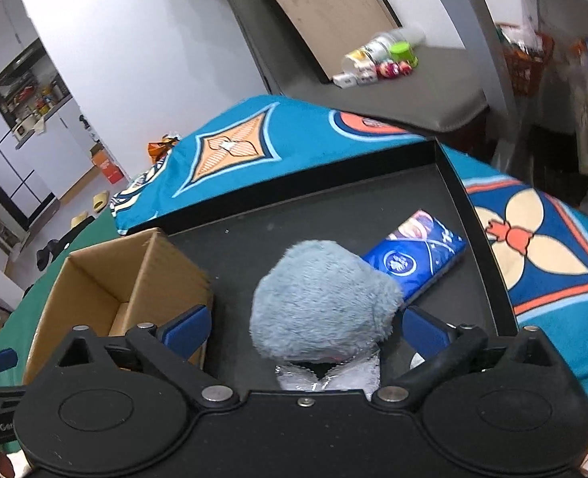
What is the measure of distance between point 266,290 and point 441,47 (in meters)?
0.77

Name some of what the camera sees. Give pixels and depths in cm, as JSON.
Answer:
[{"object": "fluffy grey-blue plush", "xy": [322, 300], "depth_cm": 16.4}, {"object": "blue tissue pack", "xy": [418, 256], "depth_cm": 20.4}, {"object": "black tray", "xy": [338, 207], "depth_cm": 29.0}]

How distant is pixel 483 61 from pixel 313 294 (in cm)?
36.7

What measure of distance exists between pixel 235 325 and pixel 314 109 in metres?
0.36

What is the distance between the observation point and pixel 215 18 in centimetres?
117.4

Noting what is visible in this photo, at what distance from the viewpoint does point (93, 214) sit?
1.63 m

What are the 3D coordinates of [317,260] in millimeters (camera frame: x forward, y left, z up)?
(177, -14, -12)

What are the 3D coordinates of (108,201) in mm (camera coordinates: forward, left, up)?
(1673, 1210, 241)

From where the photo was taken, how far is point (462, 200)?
0.22 m

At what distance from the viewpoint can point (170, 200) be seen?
446 mm

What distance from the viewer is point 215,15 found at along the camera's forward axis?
116.3cm

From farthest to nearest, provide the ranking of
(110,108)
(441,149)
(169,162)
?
(110,108) → (169,162) → (441,149)

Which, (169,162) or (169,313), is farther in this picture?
(169,162)

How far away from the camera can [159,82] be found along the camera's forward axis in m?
1.20

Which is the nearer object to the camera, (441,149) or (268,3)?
(441,149)

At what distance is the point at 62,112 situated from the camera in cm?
172.3

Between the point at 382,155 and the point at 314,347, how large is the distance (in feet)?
0.65

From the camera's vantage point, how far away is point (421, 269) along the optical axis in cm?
19.7
